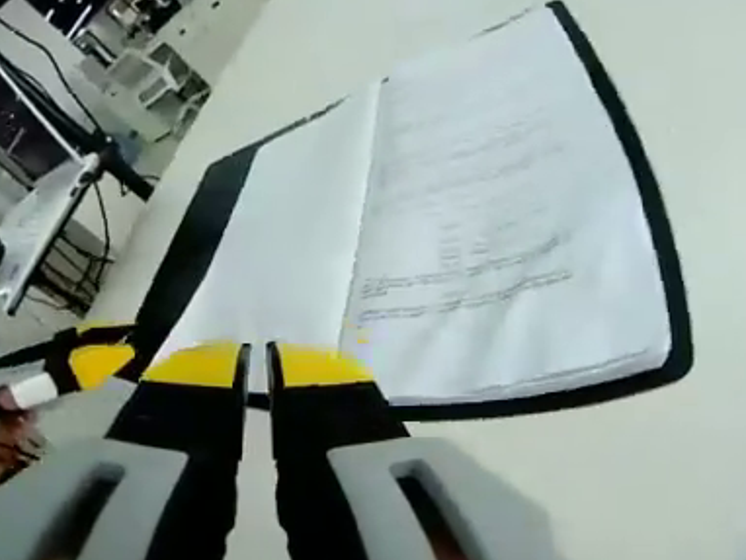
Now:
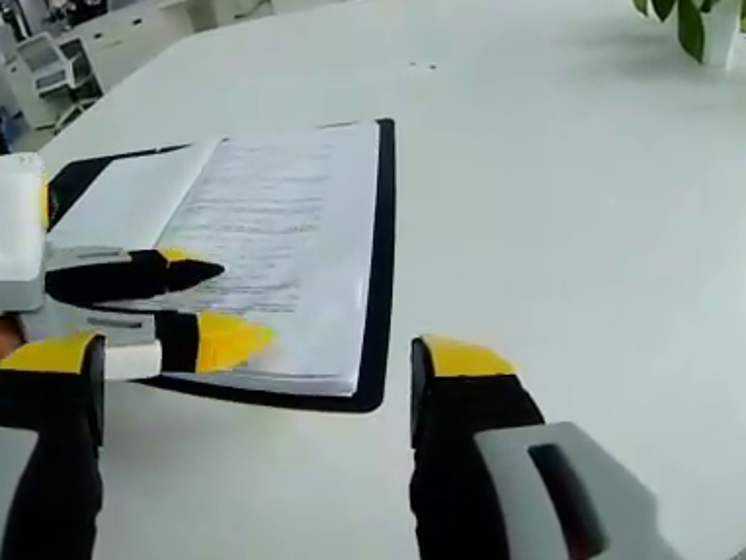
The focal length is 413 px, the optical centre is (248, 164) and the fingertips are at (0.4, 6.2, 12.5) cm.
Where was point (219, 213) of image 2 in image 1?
[422, 170]
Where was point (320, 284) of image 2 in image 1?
[595, 229]
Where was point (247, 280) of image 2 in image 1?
[497, 249]
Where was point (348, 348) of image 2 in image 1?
[652, 307]
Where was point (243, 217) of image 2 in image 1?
[453, 167]
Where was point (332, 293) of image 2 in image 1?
[613, 237]
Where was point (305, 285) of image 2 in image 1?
[577, 235]
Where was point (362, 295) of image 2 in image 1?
[645, 229]
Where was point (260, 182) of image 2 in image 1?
[451, 117]
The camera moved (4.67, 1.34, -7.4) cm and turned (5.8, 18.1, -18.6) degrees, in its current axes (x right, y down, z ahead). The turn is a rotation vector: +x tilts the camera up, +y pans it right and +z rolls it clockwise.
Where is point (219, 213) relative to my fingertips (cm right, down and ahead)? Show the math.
Match in image 1: (422, 170)
Lens distortion: too large to triangulate
Estimated depth ≈ 36.2 cm
Right of the camera = (x - centre x) · depth / focal length = (219 - 248) · 36.2 / 413 = -2.5 cm
Down from the camera = (y - centre y) · depth / focal length = (213 - 164) · 36.2 / 413 = 4.3 cm
Offset = (right, down, depth) - fingertips = (-2.5, 4.3, 36.2) - (0.4, 6.2, 12.5) = (-2.9, -1.9, 23.7) cm
Between the fingers? no
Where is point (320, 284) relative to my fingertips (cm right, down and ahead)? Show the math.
Match in image 1: (595, 229)
Lens distortion: too large to triangulate
Estimated depth ≈ 25.6 cm
Right of the camera ≈ 4.7 cm
Down from the camera ≈ 7.8 cm
Offset = (right, down, depth) - fingertips = (4.7, 7.8, 25.6) - (0.4, 6.2, 12.5) = (4.3, 1.6, 13.1) cm
Between the fingers? no
